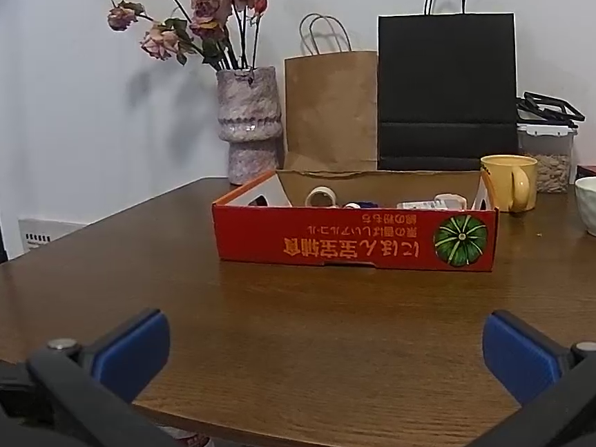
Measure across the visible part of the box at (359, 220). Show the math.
Physical size ~ 32.4 cm
Edge pixels: (213, 219), (496, 221)
Apparent size = sqrt((496 - 213)**2 + (221 - 219)**2) = 283 px
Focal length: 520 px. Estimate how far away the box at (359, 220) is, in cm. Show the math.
Depth = focal length * physical size / apparent size = 520 * 32.4 / 283 = 59.5 cm
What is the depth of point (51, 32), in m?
1.272
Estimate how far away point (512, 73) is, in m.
0.847
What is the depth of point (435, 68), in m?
0.893
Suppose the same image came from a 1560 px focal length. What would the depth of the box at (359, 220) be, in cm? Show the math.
Depth = focal length * physical size / apparent size = 1560 * 32.4 / 283 = 178.6 cm
